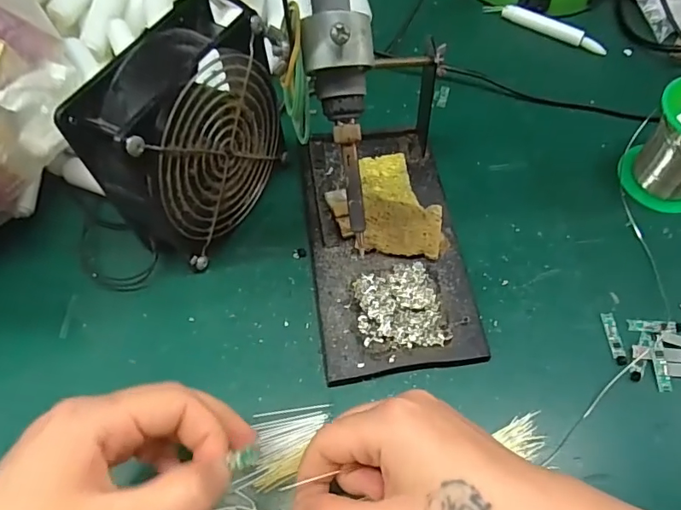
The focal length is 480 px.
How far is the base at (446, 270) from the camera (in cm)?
32.7
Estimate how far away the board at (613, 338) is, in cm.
31.4
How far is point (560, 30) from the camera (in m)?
0.449
